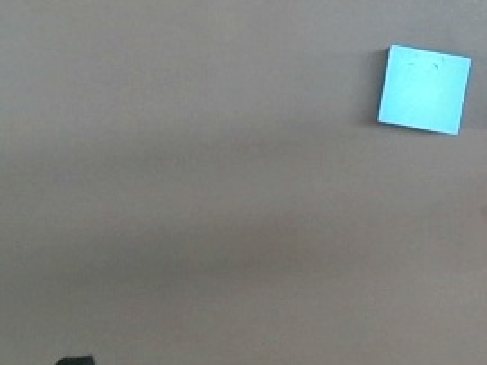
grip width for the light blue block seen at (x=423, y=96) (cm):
6.1
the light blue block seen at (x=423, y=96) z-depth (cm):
52.6
